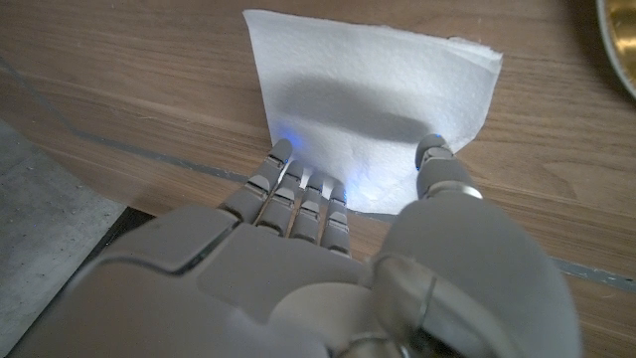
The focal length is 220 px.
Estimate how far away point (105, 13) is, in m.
0.163
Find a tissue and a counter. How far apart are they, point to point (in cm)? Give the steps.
Tissue: at (373, 110), depth: about 14.7 cm
Counter: at (120, 80), depth: about 21.2 cm
Difference in the image plane: about 23.2 cm
Depth difference = 21.2 - 14.7 = 6.5 cm
Total distance = sqrt(difference in the image plane^2 + depth difference^2) = sqrt(23.2^2 + 6.5^2) = 24.1 cm
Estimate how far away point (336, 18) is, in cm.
11.8
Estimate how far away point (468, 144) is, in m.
0.146
